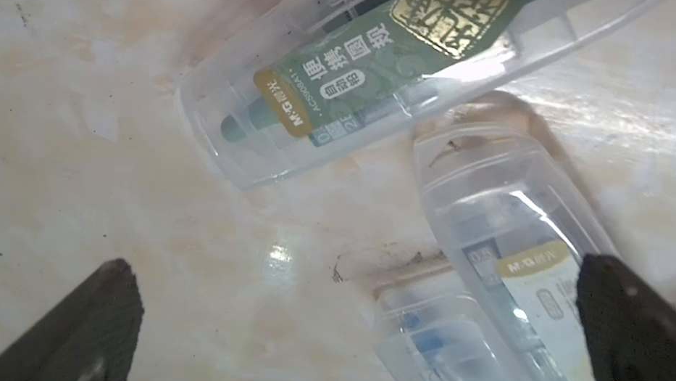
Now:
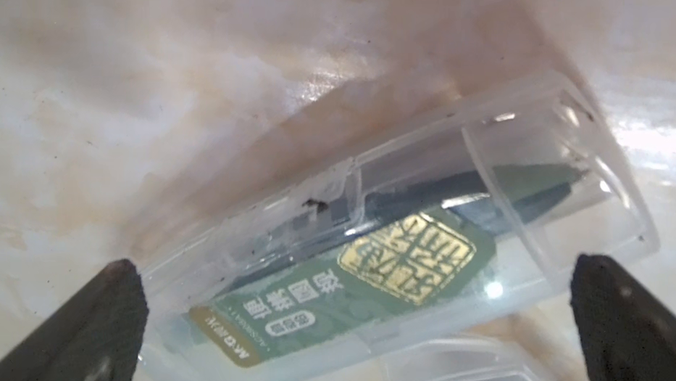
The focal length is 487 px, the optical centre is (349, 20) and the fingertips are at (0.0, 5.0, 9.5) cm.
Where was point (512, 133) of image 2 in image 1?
out of view
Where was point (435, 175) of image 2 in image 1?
out of view
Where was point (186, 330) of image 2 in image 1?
[248, 100]
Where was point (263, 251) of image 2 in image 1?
[325, 8]
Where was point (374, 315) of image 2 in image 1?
[417, 72]
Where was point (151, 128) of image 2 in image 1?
out of view
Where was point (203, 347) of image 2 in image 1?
[262, 116]
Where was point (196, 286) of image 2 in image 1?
[261, 54]
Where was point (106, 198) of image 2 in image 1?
[173, 3]
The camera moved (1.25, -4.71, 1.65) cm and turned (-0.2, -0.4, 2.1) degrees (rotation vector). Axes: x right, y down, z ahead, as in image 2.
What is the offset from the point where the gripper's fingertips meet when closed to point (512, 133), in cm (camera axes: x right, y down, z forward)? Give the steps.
In image 1: out of view, so can't triangulate
Estimated depth: about 9.9 cm
Right of the camera: about 3.3 cm
Down from the camera: about 2.1 cm
From the fingertips = (right, down, depth) - fingertips = (3.3, 2.1, 9.9) - (0.0, 5.0, 9.5) = (3.3, -2.9, 0.4) cm
Is that point where the fingertips would close? no
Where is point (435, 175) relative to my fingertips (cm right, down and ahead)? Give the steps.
In image 1: out of view, so can't triangulate
Estimated depth: about 9.2 cm
Right of the camera = (x - centre x) * depth / focal length = (435 - 349) * 9.2 / 487 = 1.6 cm
Down from the camera = (y - centre y) * depth / focal length = (175 - 20) * 9.2 / 487 = 2.9 cm
From the fingertips = (right, down, depth) - fingertips = (1.6, 2.9, 9.2) - (0.0, 5.0, 9.5) = (1.6, -2.1, -0.3) cm
Is that point where the fingertips would close? no
